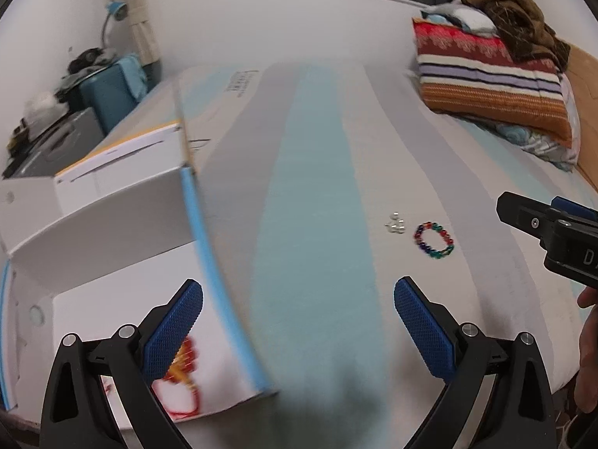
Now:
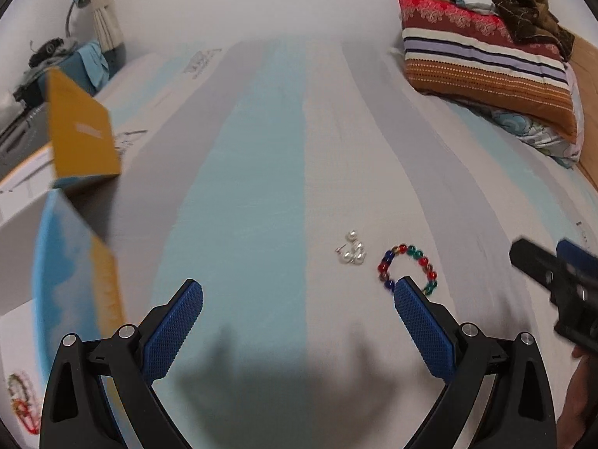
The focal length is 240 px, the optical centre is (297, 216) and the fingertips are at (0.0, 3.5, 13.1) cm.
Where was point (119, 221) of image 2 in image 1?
[209, 208]
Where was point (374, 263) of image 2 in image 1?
[412, 232]
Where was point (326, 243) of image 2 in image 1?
[378, 220]
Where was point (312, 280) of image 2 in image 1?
[373, 242]
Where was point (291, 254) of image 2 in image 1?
[356, 227]
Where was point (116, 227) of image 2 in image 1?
[208, 212]
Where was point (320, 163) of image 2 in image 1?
[364, 167]
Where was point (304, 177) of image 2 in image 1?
[355, 177]
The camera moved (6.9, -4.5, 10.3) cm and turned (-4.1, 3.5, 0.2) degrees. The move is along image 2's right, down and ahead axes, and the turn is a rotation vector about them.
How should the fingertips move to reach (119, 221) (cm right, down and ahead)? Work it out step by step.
In image 1: (209, 208)
Lens distortion: too large to triangulate
Estimated depth ≈ 24.9 cm
Right of the camera ≈ -23.4 cm
Down from the camera ≈ 0.7 cm
Offset = (right, down, depth) - fingertips = (-23.4, 0.7, 24.9) - (0.0, 3.5, 13.1) = (-23.4, -2.8, 11.8) cm
Between the fingers? no
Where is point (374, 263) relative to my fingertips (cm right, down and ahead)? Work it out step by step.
In image 1: (412, 232)
Lens distortion: small
Corrected for the turn = (412, 232) rotated by (4.1, -3.5, -0.2) degrees = (394, 214)
Parallax in y = 214 - 263 = -49 px
Pixels from centre = 214 - 216 = -2 px
Depth = (focal length × move down - pixels from centre × move ahead) / parallax = (240 × (-4.5) - (-2) × 10.3) / (-49) = (-1080 - (-20.6)) / (-49) = -1059.4 / (-49) = 21.6 cm
Right of the camera ≈ 7.3 cm
Down from the camera ≈ 4.5 cm
Offset = (right, down, depth) - fingertips = (7.3, 4.5, 21.6) - (0.0, 3.5, 13.1) = (7.3, 1.0, 8.5) cm
Between the fingers? no
